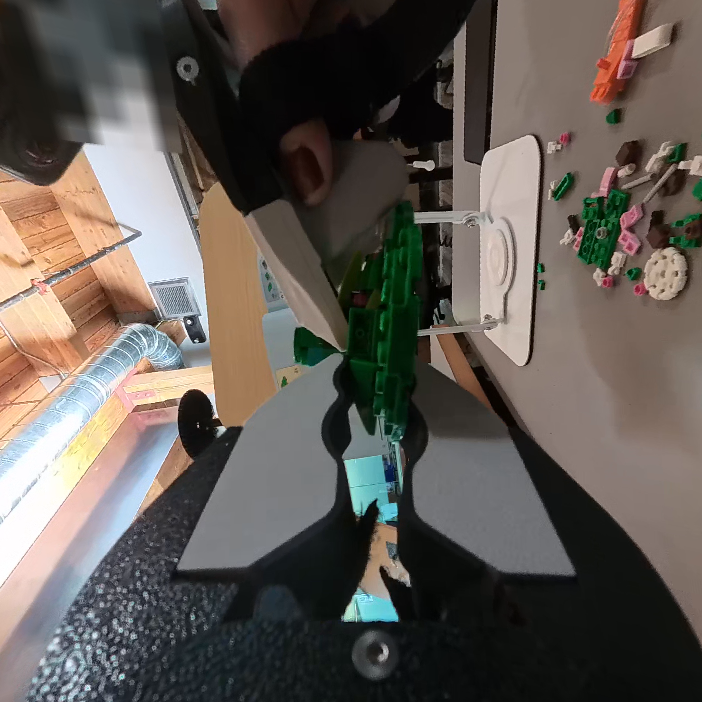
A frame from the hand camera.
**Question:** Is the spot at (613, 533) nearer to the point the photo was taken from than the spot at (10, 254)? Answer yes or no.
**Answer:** yes

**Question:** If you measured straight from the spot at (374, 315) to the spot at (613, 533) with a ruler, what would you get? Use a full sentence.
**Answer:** The actual distance between the spot at (374, 315) and the spot at (613, 533) is close to 7.6cm.

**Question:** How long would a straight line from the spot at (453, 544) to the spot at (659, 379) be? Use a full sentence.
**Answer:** In the real scene, the spot at (453, 544) and the spot at (659, 379) are separated by 23.3cm, point to point.

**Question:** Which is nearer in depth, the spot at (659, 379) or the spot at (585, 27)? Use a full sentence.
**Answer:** Looking at the spot at (659, 379) and the spot at (585, 27), the camera sits closer to the spot at (659, 379).

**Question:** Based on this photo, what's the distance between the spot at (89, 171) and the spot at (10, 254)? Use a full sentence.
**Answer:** Measured point to point, the spot at (89, 171) and the spot at (10, 254) are 129.6cm apart.

